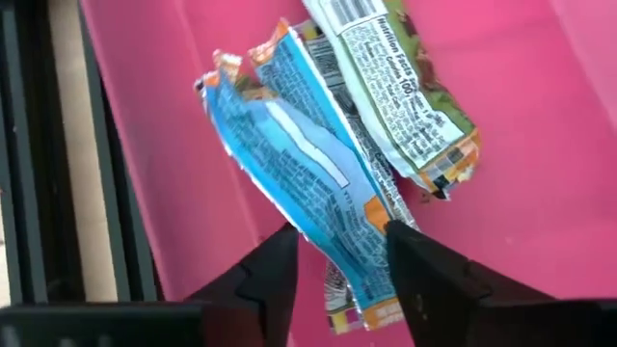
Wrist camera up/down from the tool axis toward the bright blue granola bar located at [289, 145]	up
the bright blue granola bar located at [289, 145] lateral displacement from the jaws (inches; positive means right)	-0.7
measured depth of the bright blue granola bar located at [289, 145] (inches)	4.3
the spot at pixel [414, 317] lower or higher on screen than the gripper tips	lower
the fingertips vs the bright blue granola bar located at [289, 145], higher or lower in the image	lower
